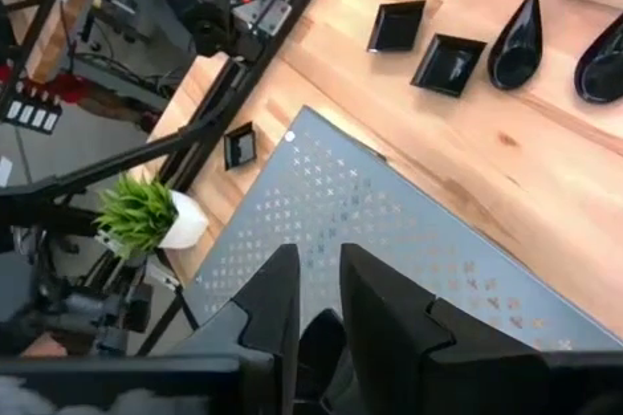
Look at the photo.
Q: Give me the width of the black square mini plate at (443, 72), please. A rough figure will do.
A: 5 centimeters
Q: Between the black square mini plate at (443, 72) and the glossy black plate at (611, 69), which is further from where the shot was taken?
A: the black square mini plate
